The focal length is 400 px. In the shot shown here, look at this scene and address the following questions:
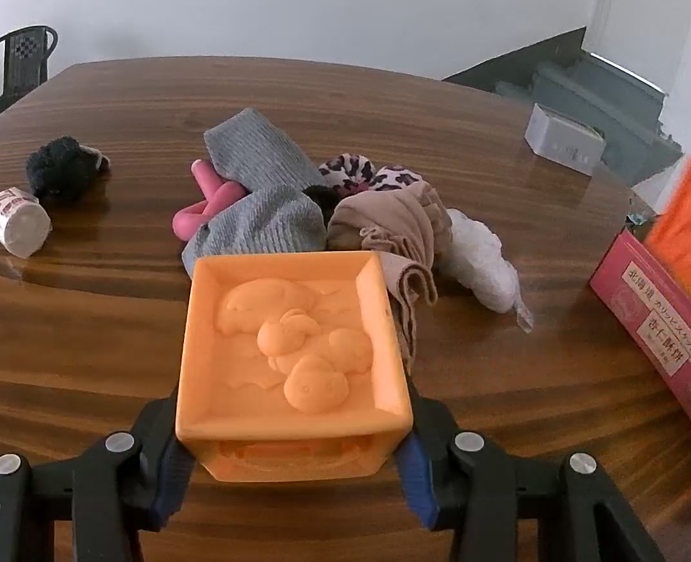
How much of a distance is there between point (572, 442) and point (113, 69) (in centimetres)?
75.9

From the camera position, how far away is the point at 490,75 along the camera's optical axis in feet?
5.752

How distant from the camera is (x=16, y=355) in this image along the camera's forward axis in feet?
0.492

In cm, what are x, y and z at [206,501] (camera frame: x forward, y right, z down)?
(13.2, -5.2, 8.8)

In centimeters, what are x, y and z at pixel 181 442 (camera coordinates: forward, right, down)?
(7.9, -3.6, 3.7)

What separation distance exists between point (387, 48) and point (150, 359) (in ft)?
6.204

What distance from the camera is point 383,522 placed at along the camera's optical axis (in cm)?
14.0

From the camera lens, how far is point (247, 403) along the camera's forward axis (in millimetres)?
85

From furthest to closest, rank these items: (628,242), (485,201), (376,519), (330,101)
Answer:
(330,101) → (485,201) → (628,242) → (376,519)

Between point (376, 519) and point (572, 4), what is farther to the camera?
point (572, 4)

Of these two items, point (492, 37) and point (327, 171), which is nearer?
point (327, 171)

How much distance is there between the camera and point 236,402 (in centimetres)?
8.4

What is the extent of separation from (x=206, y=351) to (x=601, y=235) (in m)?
0.419

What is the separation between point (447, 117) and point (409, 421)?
1.777 ft

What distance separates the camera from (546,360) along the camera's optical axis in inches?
8.71

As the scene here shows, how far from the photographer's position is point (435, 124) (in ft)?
1.614

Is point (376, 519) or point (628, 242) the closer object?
point (376, 519)

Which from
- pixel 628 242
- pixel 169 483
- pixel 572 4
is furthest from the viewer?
pixel 572 4

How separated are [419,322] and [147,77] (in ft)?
1.772

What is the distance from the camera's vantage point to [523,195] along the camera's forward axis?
15.23 inches

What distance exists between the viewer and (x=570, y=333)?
24.3cm

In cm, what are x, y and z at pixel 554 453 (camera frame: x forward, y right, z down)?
(17.4, 11.1, 9.0)

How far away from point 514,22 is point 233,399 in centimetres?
214.7
